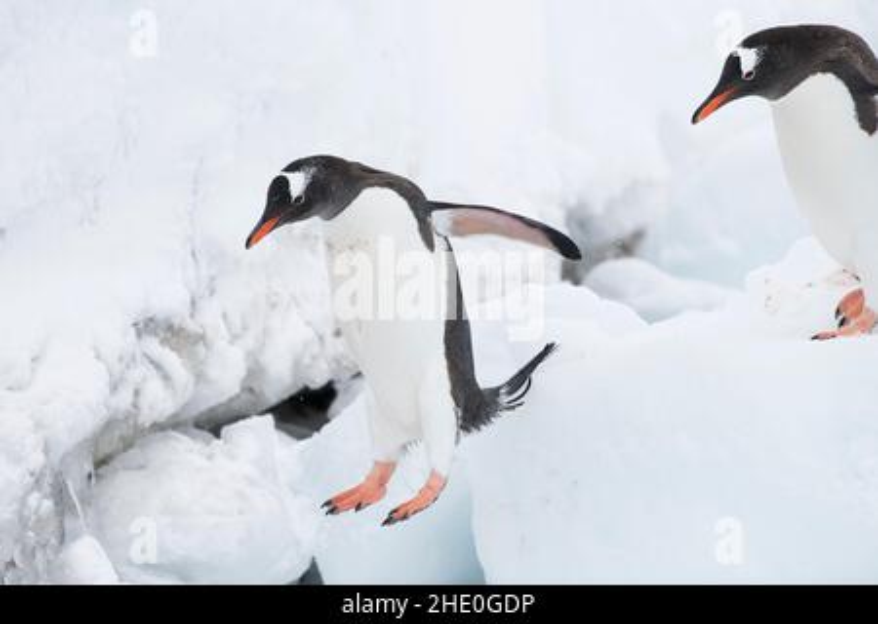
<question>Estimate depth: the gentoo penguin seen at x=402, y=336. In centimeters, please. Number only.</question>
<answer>274.4</answer>
